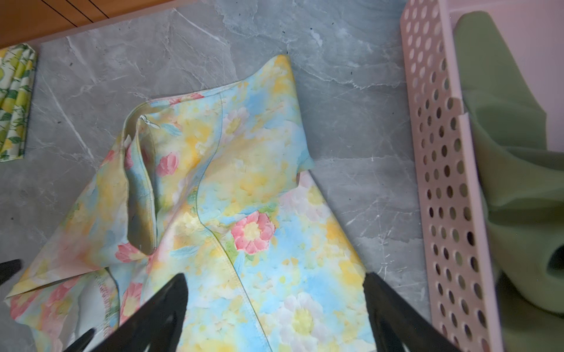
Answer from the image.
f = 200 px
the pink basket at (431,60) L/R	Right
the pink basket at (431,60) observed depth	16.5 centimetres
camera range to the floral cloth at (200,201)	22.3 centimetres
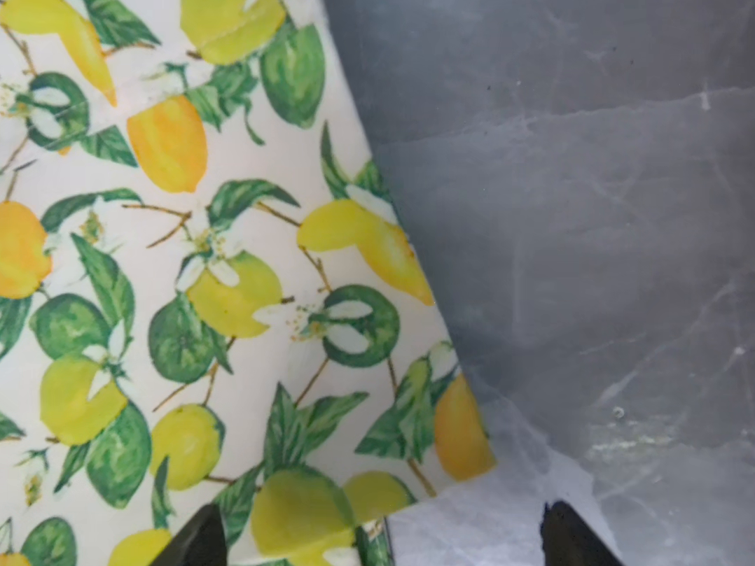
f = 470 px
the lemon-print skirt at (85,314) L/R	Left
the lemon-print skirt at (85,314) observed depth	12.5 centimetres
